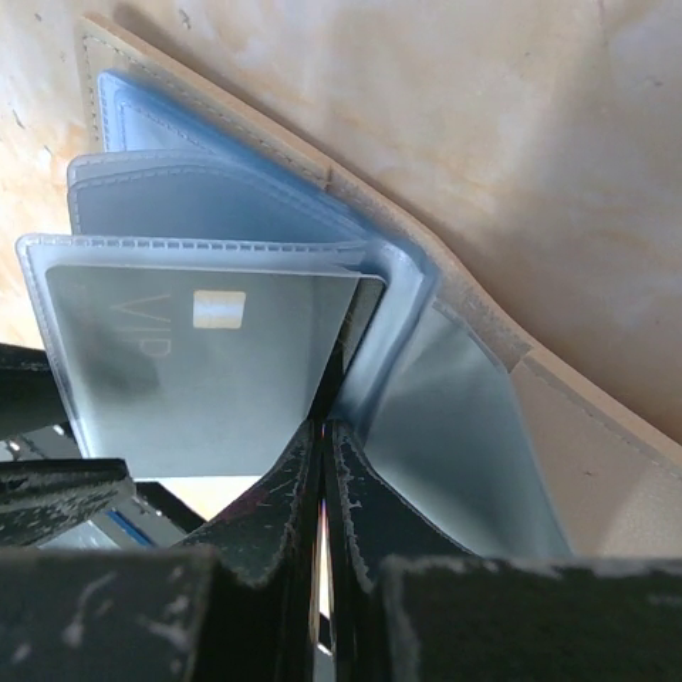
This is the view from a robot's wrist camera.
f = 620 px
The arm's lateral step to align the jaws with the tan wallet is 5.2 centimetres to the right.
